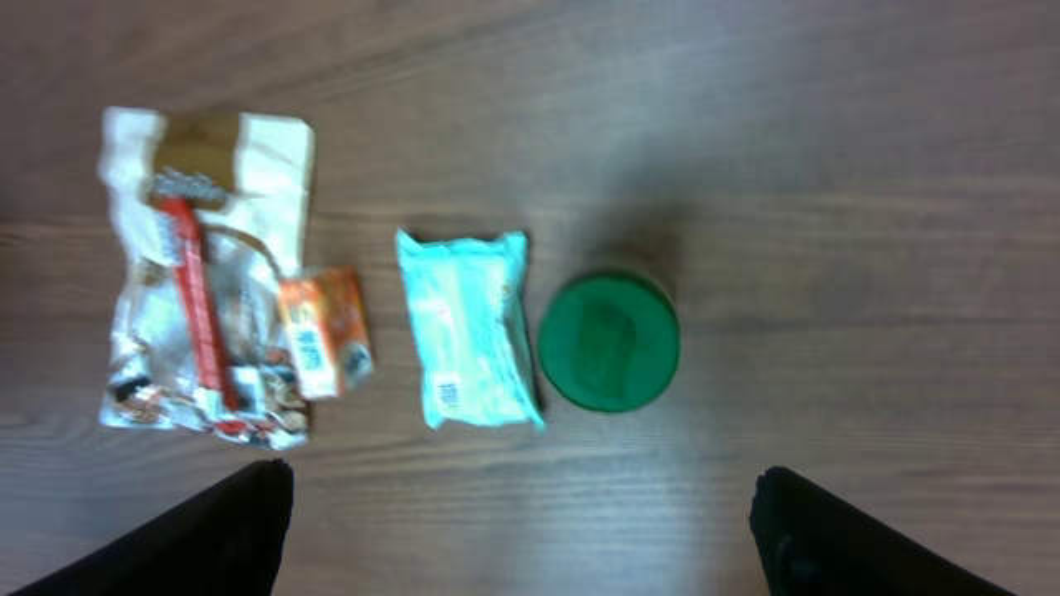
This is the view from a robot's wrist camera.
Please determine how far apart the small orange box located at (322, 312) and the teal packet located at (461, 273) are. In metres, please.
0.085 m.
